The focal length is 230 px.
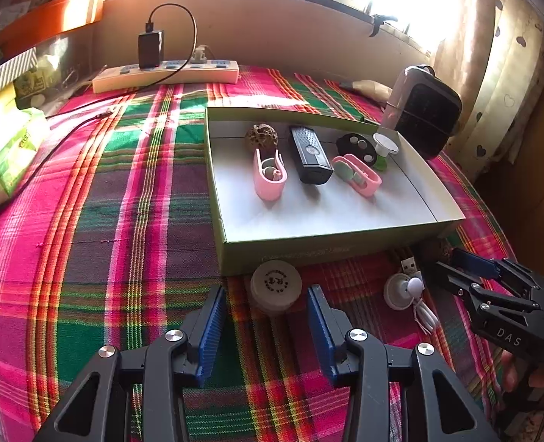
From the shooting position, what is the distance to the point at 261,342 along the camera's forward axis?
0.114 meters

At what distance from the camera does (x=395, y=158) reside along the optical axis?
274 millimetres

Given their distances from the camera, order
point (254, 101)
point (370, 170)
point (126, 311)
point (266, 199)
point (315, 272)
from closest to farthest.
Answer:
1. point (126, 311)
2. point (315, 272)
3. point (266, 199)
4. point (370, 170)
5. point (254, 101)

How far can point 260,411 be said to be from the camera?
0.090 m

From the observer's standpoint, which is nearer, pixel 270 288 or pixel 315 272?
pixel 270 288

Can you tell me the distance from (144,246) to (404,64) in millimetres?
772

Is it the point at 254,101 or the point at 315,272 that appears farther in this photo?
the point at 254,101

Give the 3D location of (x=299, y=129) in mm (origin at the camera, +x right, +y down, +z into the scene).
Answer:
(27, -89, 215)

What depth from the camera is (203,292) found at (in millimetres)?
125

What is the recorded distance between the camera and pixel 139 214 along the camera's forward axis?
0.481ft

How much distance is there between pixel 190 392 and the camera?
89mm

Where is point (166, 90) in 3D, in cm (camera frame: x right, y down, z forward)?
(-15.7, -19.9, 28.6)

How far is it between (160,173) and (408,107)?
31.8 centimetres

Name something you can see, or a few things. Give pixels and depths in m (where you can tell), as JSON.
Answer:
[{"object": "round white jar", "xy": [276, 285], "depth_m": 0.117}, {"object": "tissue pack", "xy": [3, 156]}, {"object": "shallow green cardboard box", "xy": [325, 245], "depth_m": 0.130}, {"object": "white power strip", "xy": [201, 76], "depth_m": 0.311}]

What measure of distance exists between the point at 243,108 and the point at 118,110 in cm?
18.4

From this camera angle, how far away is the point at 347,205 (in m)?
0.195

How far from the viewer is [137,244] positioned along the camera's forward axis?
0.436 feet

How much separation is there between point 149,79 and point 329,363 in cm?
41.4
